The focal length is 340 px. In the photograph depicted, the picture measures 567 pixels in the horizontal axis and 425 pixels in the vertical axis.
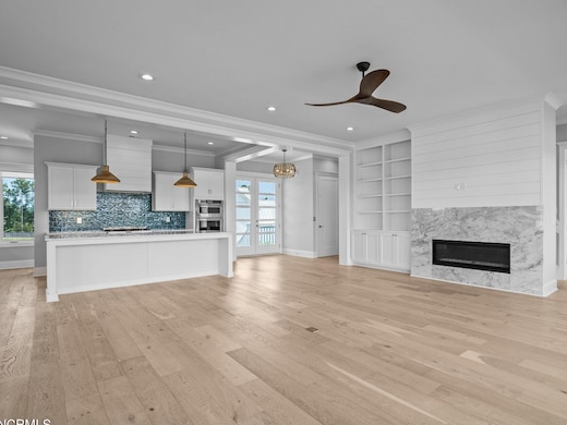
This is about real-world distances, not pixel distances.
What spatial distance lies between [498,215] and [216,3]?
4.66 m

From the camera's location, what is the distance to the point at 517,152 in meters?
4.64

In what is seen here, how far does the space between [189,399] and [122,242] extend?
382 cm

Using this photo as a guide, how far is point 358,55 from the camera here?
3.35m

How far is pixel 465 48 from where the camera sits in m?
3.19

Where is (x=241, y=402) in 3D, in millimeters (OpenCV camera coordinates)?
(-249, 1146, 2035)

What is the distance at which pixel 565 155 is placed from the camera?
5443mm

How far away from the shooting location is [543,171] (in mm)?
4413

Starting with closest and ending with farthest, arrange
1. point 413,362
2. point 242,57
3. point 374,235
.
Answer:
point 413,362 < point 242,57 < point 374,235

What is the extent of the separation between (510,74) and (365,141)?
3588 mm

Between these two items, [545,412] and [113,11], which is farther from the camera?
[113,11]

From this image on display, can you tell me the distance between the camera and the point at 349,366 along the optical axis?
2.47 metres

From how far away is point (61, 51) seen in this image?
11.1 feet

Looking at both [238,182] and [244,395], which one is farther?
[238,182]

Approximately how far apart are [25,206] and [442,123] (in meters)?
8.95

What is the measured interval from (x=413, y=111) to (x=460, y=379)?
4087mm

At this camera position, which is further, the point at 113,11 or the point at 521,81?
the point at 521,81

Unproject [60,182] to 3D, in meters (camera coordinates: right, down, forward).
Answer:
(-4.29, -0.58, 6.74)

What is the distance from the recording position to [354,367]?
2446 mm

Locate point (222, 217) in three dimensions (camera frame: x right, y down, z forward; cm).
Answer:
(-150, 12, 849)

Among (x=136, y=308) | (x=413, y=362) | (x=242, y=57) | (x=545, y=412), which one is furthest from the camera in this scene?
(x=136, y=308)

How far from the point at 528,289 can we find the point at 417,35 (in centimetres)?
385

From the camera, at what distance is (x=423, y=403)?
1.96 metres
